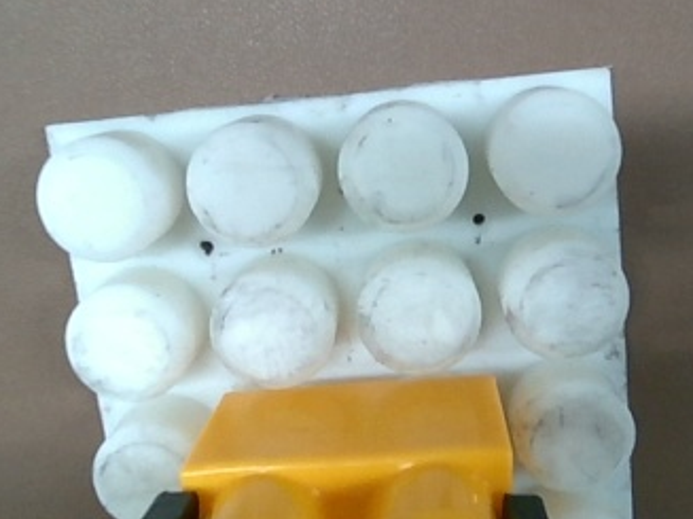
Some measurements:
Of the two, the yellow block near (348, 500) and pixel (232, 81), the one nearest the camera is the yellow block near (348, 500).
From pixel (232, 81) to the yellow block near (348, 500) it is 9.7 cm.
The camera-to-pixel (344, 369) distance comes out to 19.1 cm.
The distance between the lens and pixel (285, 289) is 18.2 cm.
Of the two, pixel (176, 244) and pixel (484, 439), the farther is pixel (176, 244).
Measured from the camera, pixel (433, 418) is 16.8 cm away.
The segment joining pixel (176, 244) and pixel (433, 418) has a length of 7.2 cm.
